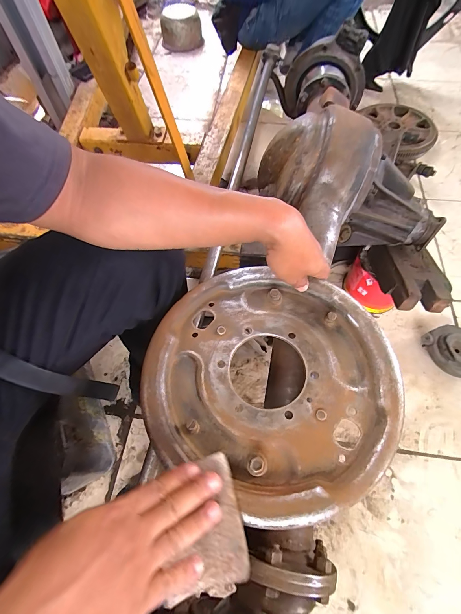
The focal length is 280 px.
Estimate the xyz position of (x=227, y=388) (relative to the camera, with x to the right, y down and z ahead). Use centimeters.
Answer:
(-0.4, 9.8, 34.0)

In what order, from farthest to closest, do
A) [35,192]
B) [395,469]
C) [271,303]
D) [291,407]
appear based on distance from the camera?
1. [395,469]
2. [271,303]
3. [291,407]
4. [35,192]

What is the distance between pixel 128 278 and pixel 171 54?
5.077ft

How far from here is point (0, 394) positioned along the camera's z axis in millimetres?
300

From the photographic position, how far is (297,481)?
28.6 cm

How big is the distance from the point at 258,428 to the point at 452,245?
36.07 inches

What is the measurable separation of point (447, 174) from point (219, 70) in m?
1.081

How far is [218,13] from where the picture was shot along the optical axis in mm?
1026

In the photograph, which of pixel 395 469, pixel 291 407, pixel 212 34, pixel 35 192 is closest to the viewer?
pixel 35 192

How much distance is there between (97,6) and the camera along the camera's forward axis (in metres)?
0.537

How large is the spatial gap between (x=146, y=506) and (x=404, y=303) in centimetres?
54.0

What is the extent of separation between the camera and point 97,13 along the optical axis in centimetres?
54.4

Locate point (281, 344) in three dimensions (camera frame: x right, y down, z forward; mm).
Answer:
(72, 52, 392)

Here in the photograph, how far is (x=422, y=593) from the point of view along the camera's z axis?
510mm

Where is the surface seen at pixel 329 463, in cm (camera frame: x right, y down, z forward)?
(10.3, 16.3, 29.3)

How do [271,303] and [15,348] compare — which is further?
[271,303]

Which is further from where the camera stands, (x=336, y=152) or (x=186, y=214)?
(x=336, y=152)

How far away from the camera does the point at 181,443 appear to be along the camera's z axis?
0.304 metres

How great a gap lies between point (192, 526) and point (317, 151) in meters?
0.529

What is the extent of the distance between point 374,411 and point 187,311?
0.258 metres

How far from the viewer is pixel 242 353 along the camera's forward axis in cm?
71.9

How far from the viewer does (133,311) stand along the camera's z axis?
0.347 metres
